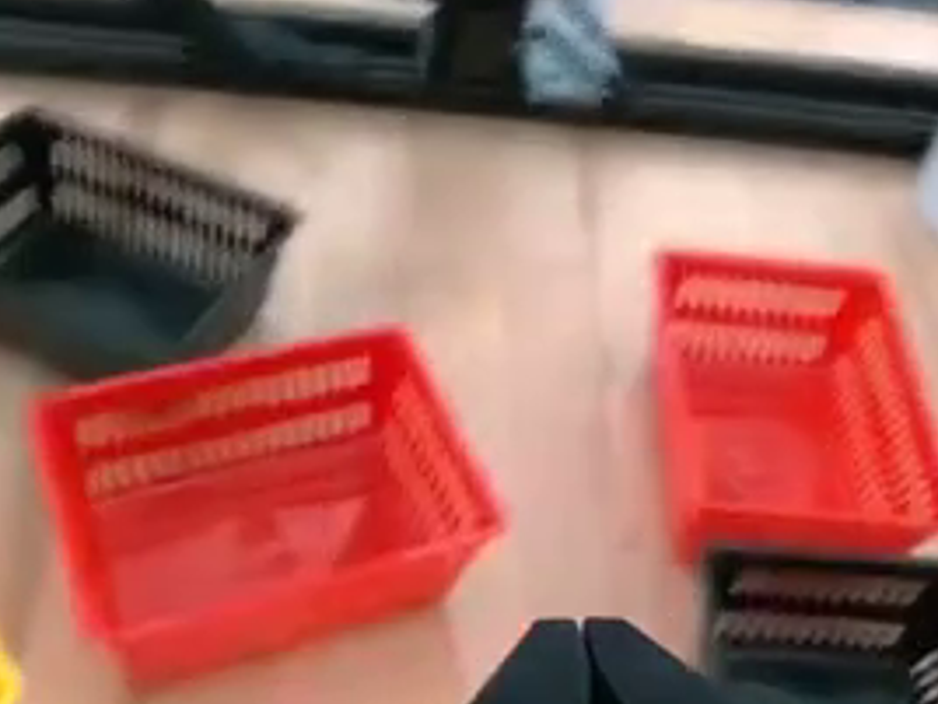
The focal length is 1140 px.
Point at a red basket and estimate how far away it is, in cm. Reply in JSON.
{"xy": [264, 481], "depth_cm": 47.2}
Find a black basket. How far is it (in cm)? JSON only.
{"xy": [92, 253], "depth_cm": 54.8}
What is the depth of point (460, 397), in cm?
51.8
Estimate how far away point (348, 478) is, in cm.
47.8
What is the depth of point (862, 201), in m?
0.653
